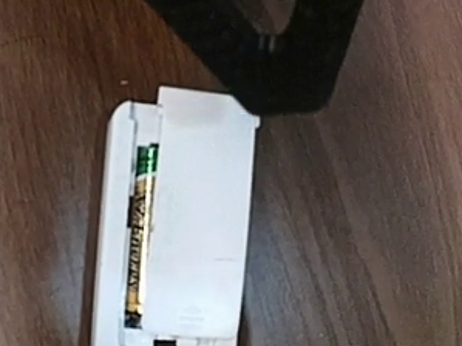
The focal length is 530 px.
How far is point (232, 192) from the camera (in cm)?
12.7
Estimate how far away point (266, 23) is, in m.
0.165
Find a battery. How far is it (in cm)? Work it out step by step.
Location: (146, 166)
Endpoints: (131, 327), (147, 145)
Span in the image = √((147 − 131)² + (327 − 145)²) = 183 px
Actual span ≈ 4.4 cm
Depth = focal length × actual span ÷ span in the image = 530 × 4.4 ÷ 183 = 12.7 cm
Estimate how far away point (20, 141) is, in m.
0.142
